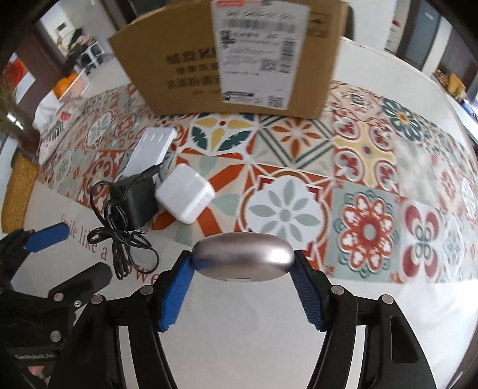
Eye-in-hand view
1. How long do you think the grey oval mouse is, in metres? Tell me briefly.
Roughly 0.061 meters at its longest.
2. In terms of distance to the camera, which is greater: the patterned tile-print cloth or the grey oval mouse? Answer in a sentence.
I'd go with the patterned tile-print cloth.
